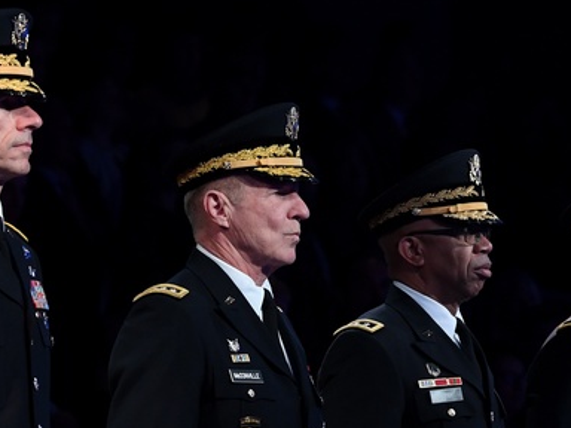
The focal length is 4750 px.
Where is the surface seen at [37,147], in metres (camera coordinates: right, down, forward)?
(-0.87, -0.23, 16.67)

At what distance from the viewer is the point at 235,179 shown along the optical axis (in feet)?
32.3

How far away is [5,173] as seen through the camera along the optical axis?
8363mm

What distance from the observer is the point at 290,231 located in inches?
389

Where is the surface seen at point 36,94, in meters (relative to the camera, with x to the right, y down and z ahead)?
(-0.44, -0.21, 8.40)

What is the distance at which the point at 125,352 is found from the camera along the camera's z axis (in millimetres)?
9379

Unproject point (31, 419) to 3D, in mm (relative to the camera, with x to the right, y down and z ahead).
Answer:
(-433, 352, 8111)

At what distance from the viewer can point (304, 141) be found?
1961cm

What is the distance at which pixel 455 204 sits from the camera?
10.9 metres

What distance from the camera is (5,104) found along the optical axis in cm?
830

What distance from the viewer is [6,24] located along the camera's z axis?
8.39 m

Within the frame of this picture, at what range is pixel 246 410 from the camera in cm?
933
